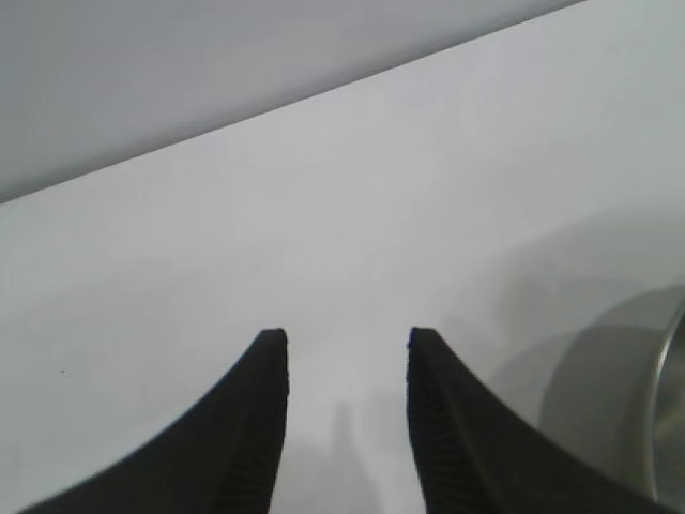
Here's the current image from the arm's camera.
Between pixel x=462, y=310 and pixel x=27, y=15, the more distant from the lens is pixel x=462, y=310.
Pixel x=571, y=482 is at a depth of 7 centimetres.
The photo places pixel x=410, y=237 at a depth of 32 centimetres.
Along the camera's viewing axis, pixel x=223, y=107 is 35 centimetres out.
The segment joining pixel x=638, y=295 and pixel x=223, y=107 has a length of 27 centimetres.
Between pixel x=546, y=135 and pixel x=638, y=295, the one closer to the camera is pixel x=638, y=295.
